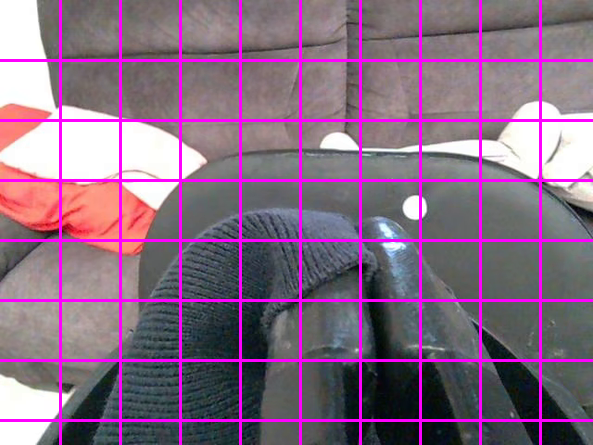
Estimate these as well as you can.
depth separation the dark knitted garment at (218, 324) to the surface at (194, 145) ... 36.5 inches
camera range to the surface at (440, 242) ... 12.8 inches
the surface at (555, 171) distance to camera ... 26.4 inches
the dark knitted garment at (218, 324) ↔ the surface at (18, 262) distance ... 37.0 inches
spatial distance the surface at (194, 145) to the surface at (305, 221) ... 39.0 inches
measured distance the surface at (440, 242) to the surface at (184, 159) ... 30.1 inches
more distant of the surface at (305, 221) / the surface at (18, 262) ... The surface at (18, 262)
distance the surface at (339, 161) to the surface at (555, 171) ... 21.1 inches
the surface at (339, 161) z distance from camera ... 13.9 inches
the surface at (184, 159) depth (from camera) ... 37.4 inches
